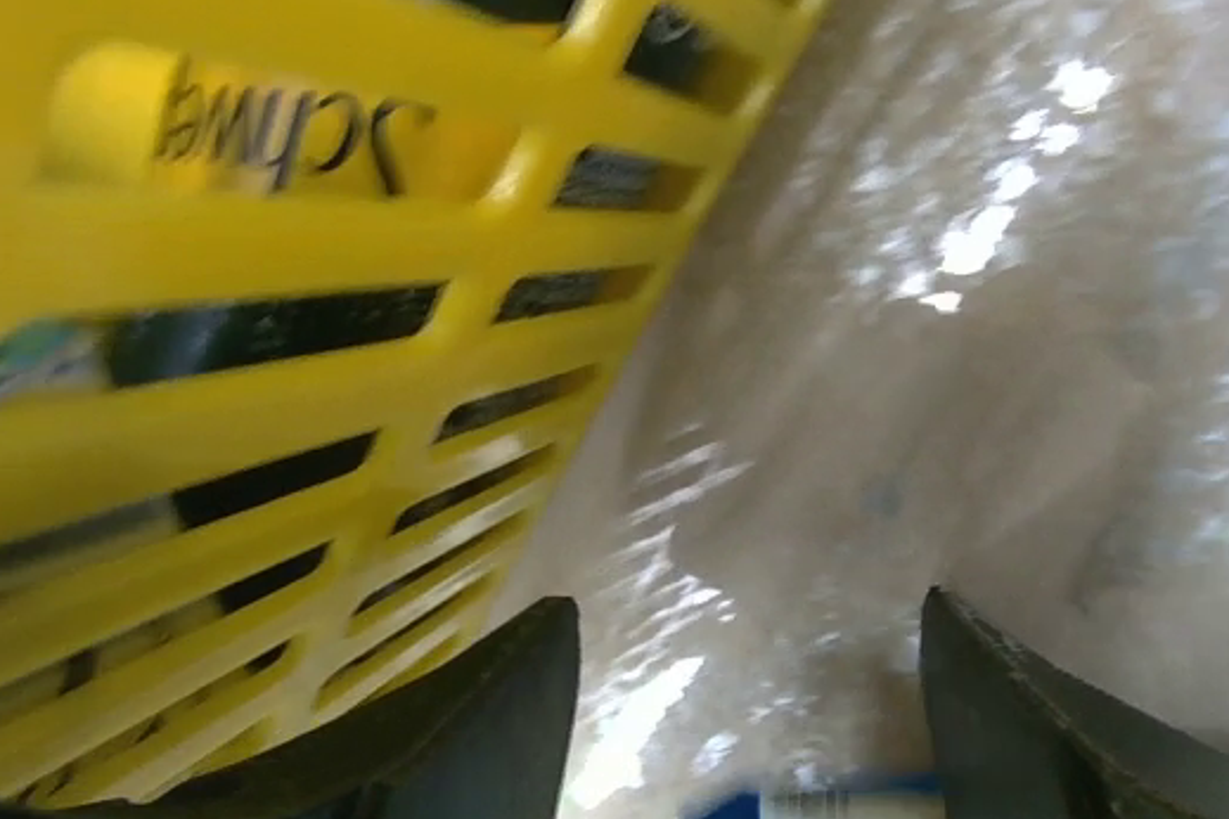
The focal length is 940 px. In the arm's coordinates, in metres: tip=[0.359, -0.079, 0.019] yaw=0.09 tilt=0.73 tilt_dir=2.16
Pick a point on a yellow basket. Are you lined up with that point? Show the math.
Yellow basket: at (219, 682)
Spot straight below the gripper: (774, 591)
Error right in the image ≈ -0.032 m
Error up in the image ≈ 0.012 m (as if seen from straight overhead; perspective puts the point's pixel below the landing spot)
Image right, in the arm's axes = (cos(yaw), sin(yaw)) = (cos(0.09), sin(0.09)) = (0.996, 0.090)
Image up, in the arm's axes = (-sin(yaw), cos(yaw)) = (-0.090, 0.996)
Move = error right * image right + error up * image up = -0.032 * (0.996, 0.090) + 0.012 * (-0.090, 0.996) = (-0.033, 0.009) m
Target = tip + move = (0.359, -0.079) + (-0.033, 0.009) = (0.326, -0.070) m
Distance to move = sqrt((-0.033)^2 + 0.009^2) = 0.034 m
Lined up (within 0.02 m)? 0.034 >= 0.02, so no
